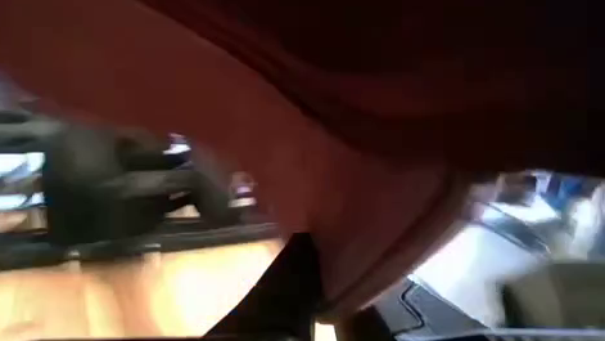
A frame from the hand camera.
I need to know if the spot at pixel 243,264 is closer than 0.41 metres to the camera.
no
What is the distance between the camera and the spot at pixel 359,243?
Roughly 8.5 centimetres.
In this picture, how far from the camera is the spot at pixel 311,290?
Close to 7.5 centimetres.
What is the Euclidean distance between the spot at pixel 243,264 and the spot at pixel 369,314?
Best guess: 61.2 centimetres.
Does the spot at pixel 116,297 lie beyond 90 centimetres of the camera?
no
